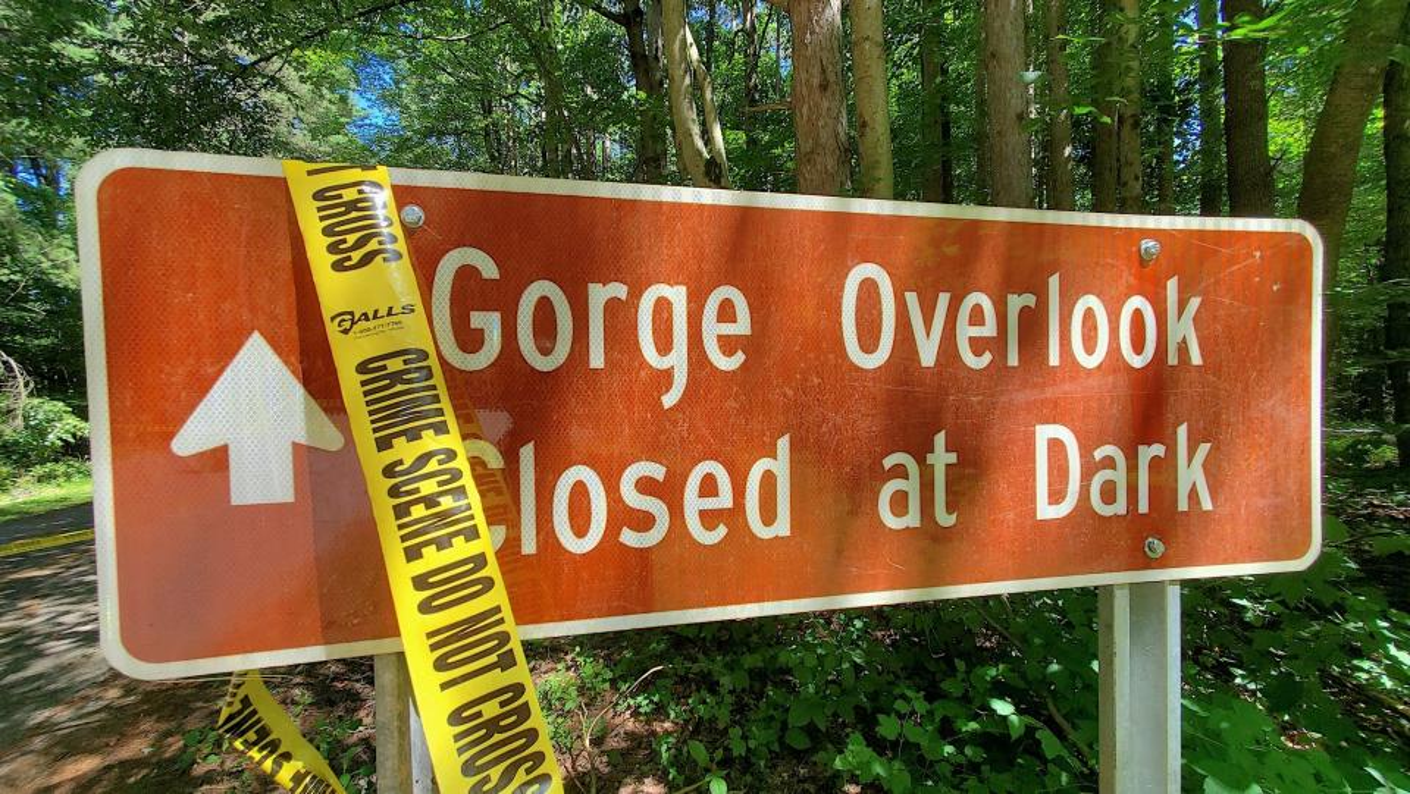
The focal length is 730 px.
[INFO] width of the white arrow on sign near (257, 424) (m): 0.176
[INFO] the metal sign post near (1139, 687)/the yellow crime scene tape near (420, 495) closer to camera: yellow crime scene tape
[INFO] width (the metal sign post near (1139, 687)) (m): 0.107
